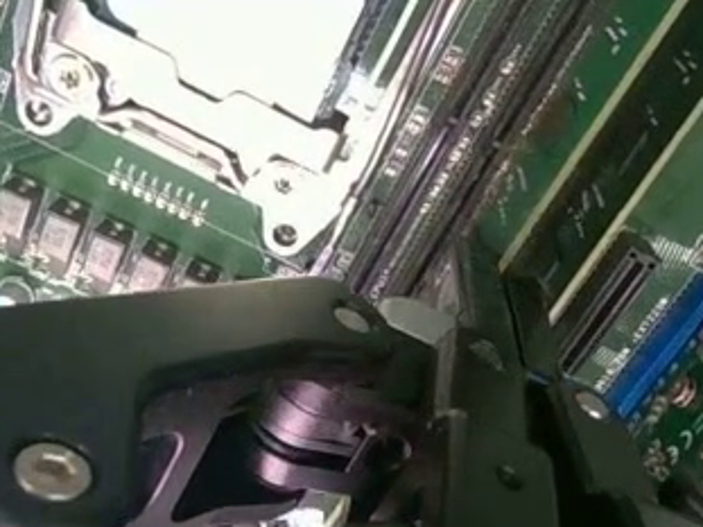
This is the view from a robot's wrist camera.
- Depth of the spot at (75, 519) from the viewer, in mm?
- Roughly 70 millimeters from the viewpoint.
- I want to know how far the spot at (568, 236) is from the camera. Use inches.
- The camera is 6.8 inches from the spot at (568, 236).
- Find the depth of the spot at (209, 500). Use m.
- Estimated at 0.105 meters.
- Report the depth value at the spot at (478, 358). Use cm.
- It's 12.5 centimeters away.
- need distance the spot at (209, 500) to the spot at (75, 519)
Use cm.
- Approximately 3.6 centimeters.
